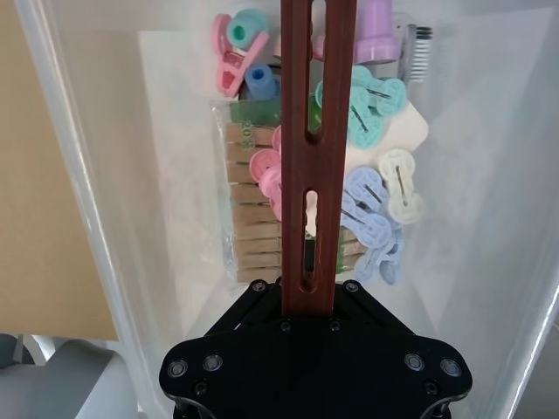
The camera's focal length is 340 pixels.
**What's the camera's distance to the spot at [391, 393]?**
3.9 inches.

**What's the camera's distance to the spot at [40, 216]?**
15.1 inches.

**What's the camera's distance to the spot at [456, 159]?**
11.8 inches.

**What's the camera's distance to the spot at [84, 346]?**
20.6 inches.

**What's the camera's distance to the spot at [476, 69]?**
10.6 inches.

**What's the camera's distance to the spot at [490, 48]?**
10.3 inches.

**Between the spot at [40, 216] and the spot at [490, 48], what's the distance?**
18.4 inches.

